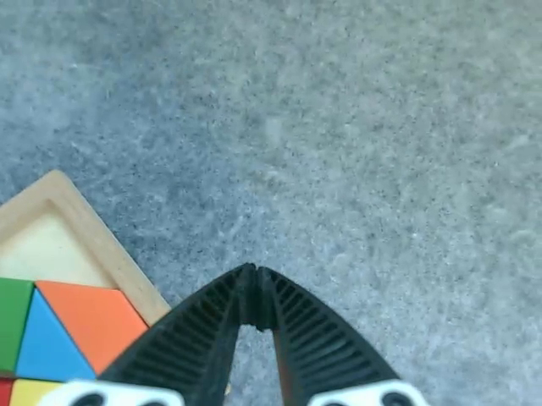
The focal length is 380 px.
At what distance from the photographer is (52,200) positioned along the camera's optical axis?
0.164 meters

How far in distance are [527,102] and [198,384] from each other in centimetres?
21.2

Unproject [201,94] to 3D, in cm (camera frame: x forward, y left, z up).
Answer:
(18.8, 3.9, 5.4)

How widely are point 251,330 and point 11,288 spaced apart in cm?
9.9

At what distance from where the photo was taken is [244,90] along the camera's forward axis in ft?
0.624

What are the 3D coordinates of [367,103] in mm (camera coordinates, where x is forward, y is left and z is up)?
(195, -45, 51)

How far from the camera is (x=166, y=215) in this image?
175 mm

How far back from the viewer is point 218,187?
0.179 meters

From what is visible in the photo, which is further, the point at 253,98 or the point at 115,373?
the point at 253,98

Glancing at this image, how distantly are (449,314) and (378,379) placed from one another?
11.2 cm

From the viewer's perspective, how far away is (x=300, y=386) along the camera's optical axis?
0.080 metres

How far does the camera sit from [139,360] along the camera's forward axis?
0.082 m

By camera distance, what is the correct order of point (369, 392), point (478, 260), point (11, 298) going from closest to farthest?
point (369, 392) < point (11, 298) < point (478, 260)

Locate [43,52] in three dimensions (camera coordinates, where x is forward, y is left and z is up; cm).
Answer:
(18.5, 11.4, 7.3)

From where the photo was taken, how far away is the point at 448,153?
19.2 cm

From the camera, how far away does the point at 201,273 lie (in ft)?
0.561

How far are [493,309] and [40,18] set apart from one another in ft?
0.852

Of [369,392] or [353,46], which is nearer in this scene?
[369,392]

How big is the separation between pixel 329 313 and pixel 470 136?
0.462ft

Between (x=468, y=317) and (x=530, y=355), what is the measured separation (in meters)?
0.033

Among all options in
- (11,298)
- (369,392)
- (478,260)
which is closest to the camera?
(369,392)

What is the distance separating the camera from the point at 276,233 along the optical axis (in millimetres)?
177

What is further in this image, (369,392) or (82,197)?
(82,197)
